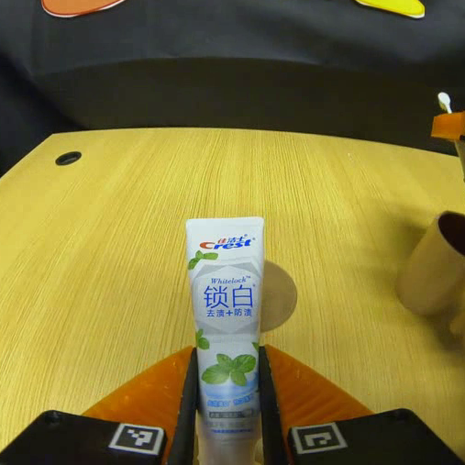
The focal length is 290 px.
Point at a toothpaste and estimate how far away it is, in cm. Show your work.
Pixel: (226, 310)
Endpoints: (195, 346), (260, 346)
Span in the image = 260 - 195 = 65 px
Actual span: about 2.8 cm
Distance = focal length * actual span / span in the image = 290 * 2.8 / 65 = 12.5 cm
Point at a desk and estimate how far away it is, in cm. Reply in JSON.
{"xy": [52, 291], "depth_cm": 26.4}
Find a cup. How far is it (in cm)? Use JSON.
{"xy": [442, 267], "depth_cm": 20.8}
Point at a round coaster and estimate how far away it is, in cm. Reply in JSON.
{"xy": [280, 296], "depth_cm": 27.2}
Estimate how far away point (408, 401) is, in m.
0.184
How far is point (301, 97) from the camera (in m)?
0.485
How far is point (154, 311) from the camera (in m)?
0.257
